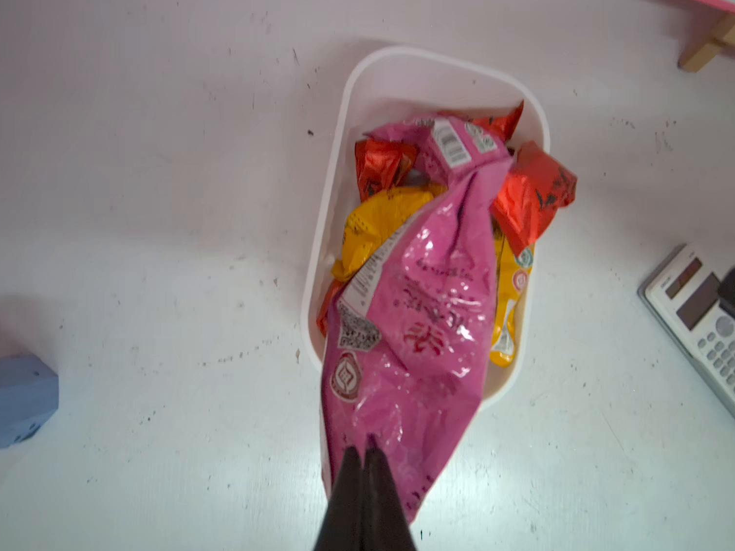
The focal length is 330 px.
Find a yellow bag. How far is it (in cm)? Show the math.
Location: (512, 266)
Endpoints: (495, 363), (516, 256)
Span in pixels = √((516 − 495)² + (363 − 256)²) = 109 px
Real span ≈ 7.3 cm
Distance = focal length × real span ÷ span in pixels = 330 × 7.3 ÷ 109 = 22.1 cm
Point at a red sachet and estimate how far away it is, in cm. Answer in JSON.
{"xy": [539, 187], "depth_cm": 20.4}
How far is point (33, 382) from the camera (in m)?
0.24
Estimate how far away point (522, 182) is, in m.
0.20
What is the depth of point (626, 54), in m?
0.34
